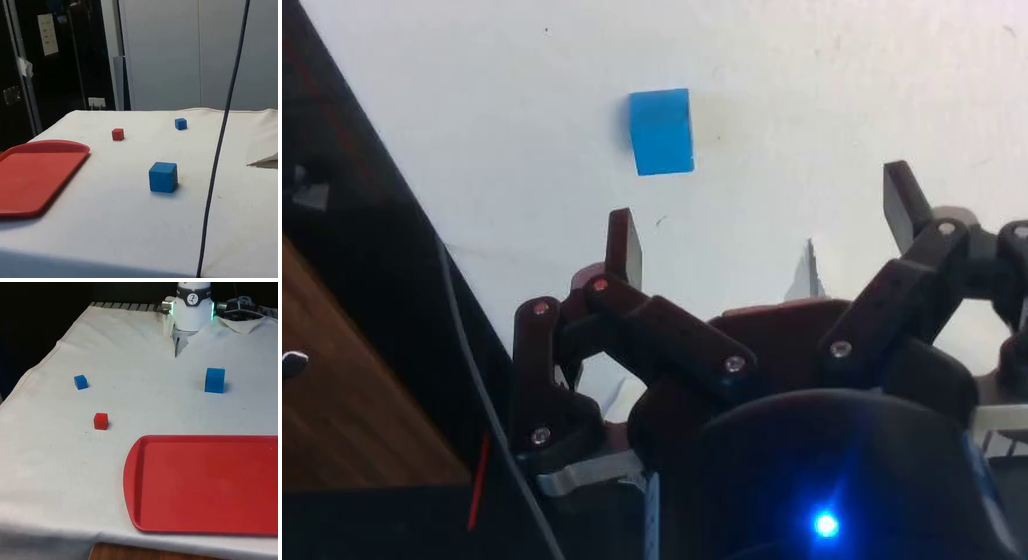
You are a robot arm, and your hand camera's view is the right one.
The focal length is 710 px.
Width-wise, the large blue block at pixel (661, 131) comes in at 52 millimeters.
